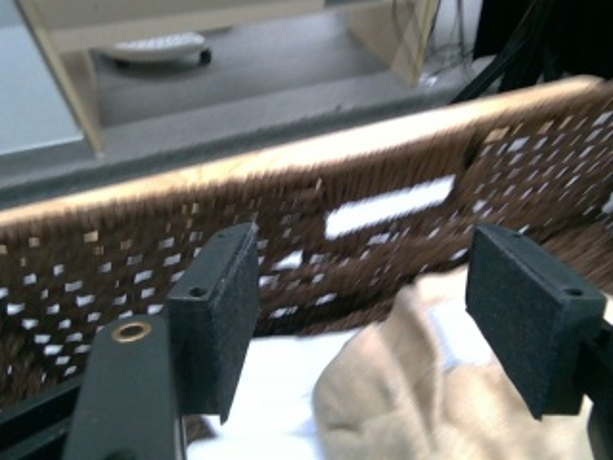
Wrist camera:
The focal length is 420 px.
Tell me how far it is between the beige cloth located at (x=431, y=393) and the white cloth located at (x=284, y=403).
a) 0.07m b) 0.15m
a
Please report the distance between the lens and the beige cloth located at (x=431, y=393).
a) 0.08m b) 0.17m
b
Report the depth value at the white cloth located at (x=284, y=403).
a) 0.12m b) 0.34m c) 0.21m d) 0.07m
c
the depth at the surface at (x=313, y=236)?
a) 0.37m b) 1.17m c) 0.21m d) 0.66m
c
